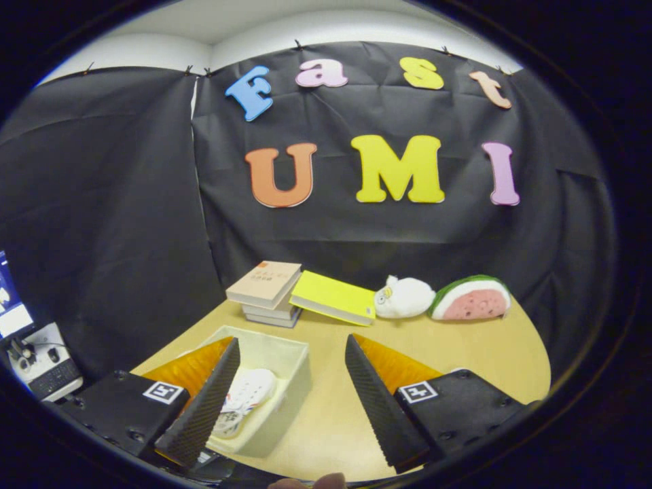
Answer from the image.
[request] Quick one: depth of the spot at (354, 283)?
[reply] Around 95.7 centimetres.
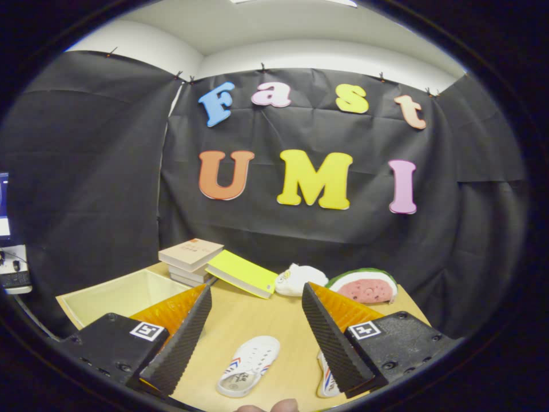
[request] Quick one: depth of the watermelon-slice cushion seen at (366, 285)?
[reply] Around 55.1 centimetres.
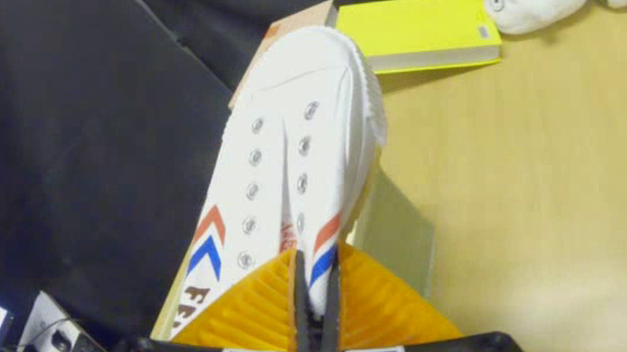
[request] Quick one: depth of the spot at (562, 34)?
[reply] Around 45.8 centimetres.
